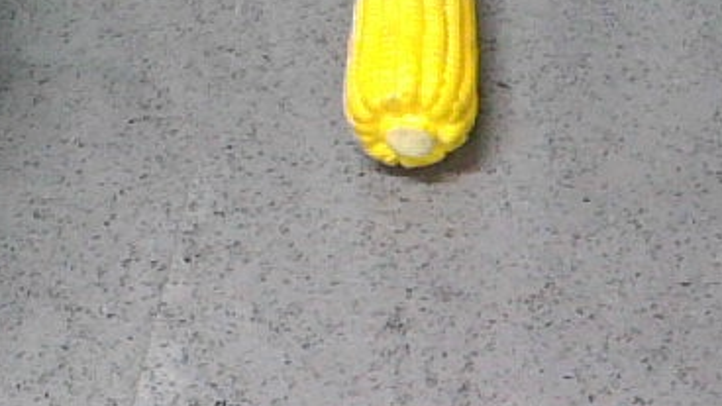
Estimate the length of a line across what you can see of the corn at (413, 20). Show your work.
Real span ≈ 4.8 cm
Edges: (354, 20), (475, 20)
Apparent span = 475 - 354 = 121 px
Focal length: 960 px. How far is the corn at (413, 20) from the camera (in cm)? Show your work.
Distance = focal length × real span / apparent span = 960 × 4.8 / 121 = 38.1 cm
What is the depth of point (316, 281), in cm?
35.0
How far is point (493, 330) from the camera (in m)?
0.335
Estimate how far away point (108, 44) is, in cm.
43.8
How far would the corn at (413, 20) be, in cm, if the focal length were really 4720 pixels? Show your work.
Distance = focal length × real span / apparent span = 4720 × 4.8 / 121 = 187.2 cm
